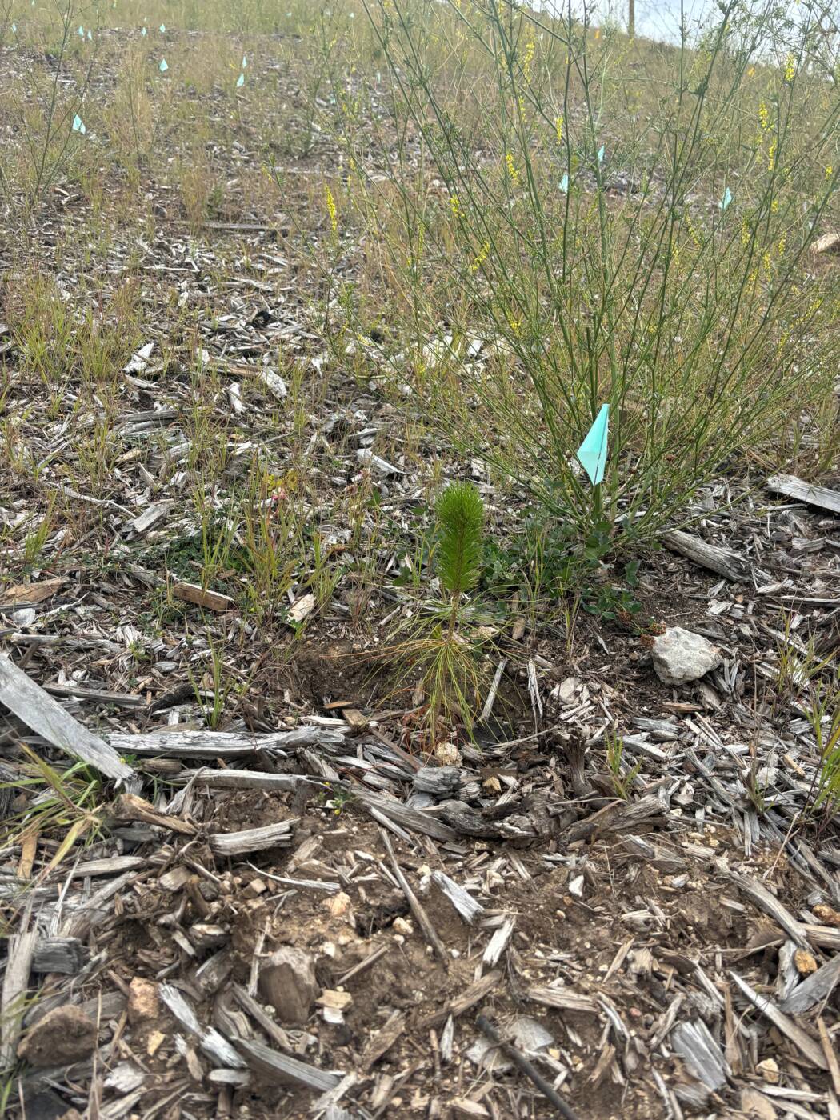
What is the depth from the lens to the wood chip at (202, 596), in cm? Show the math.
Edges: (171, 586), (232, 607)
Actual size parallel to the image plane ≈ 7.7 cm
Size in pixels = sqrt((232 - 171)^2 + (607 - 586)^2) = 65 px
Focal length ≈ 900 px
Depth = focal length * actual size / size in pixels = 900 * 7.7 / 65 = 106.6 cm
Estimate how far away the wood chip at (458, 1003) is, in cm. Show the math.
Edges: (418, 1029), (502, 973)
Actual size parallel to the image plane ≈ 7.7 cm
Size in pixels = sqrt((502 - 418)^2 + (1029 - 973)^2) = 101 px
Depth = focal length * actual size / size in pixels = 900 * 7.7 / 101 = 68.6 cm
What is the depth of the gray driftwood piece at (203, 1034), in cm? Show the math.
Edges: (159, 985), (241, 1069)
Actual size parallel to the image plane ≈ 8.6 cm
Size in pixels = sqrt((241 - 159)^2 + (1069 - 985)^2) = 117 px
Depth = focal length * actual size / size in pixels = 900 * 8.6 / 117 = 66.2 cm
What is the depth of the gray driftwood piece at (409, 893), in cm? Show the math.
Edges: (380, 832), (447, 966)
Actual size parallel to the image plane ≈ 12.3 cm
Size in pixels = sqrt((447 - 380)^2 + (966 - 832)^2) = 150 px
Depth = focal length * actual size / size in pixels = 900 * 12.3 / 150 = 73.8 cm
